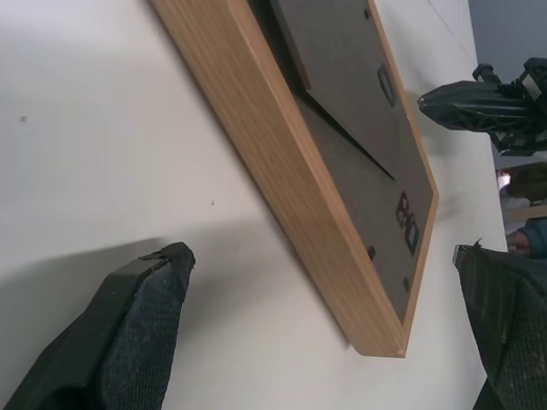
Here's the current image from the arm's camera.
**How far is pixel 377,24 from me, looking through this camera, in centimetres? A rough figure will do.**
about 20 cm

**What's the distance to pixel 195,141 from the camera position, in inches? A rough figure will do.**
about 5 in

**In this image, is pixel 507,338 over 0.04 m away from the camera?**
yes

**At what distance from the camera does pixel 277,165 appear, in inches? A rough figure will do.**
about 5 in

